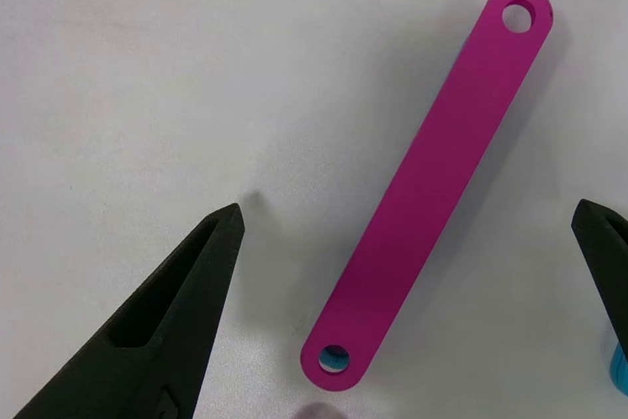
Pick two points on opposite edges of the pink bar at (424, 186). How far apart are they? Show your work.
True span ≈ 2.0 cm
Edges: (396, 171), (456, 203)
Apparent span = √((456 − 396)² + (203 − 171)²) = 68 px
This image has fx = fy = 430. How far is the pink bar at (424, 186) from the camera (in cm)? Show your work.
Depth = focal length × true span ÷ apparent span = 430 × 2.0 ÷ 68 = 12.6 cm
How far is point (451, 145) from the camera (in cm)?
12.9
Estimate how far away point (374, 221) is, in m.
0.13
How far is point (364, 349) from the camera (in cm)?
13.0
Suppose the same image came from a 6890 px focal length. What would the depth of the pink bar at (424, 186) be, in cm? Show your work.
Depth = focal length × true span ÷ apparent span = 6890 × 2.0 ÷ 68 = 202.6 cm
